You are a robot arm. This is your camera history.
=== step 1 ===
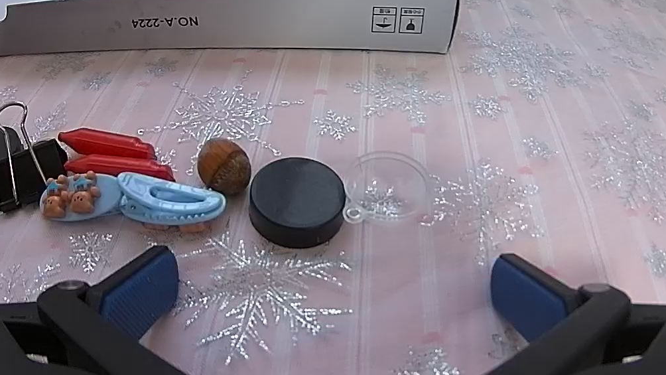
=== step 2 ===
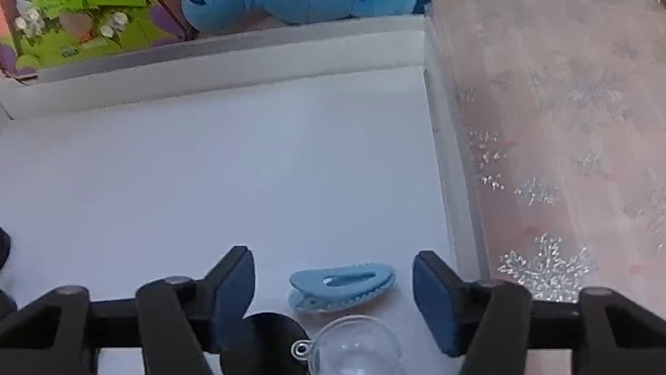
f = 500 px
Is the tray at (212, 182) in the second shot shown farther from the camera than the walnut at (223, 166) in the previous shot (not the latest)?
Yes.
